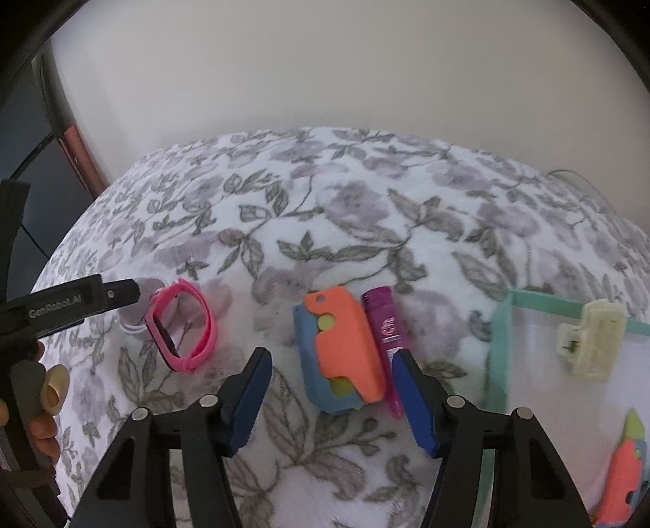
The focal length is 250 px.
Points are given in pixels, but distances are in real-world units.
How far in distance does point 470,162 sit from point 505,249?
0.15 metres

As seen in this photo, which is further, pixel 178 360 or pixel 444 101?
pixel 444 101

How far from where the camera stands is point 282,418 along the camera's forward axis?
0.416ft

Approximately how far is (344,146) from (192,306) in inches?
10.51

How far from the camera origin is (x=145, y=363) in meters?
0.15

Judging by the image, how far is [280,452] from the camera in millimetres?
115

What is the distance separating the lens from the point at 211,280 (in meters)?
0.19

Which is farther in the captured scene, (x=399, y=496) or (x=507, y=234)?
(x=507, y=234)

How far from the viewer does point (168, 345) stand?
138 millimetres

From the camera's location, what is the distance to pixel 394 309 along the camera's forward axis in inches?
5.81

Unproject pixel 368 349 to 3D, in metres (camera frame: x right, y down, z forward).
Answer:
(0.020, 0.033, 0.125)

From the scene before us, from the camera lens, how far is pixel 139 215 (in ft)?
0.96

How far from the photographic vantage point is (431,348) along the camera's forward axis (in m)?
0.14

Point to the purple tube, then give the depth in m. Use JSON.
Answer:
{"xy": [387, 329], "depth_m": 0.140}

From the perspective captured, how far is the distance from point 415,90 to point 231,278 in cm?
35.0

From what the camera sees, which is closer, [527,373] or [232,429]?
[232,429]

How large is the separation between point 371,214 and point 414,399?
16.4 centimetres

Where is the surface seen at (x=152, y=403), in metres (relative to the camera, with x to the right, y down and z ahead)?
(-0.130, 0.086, 0.134)
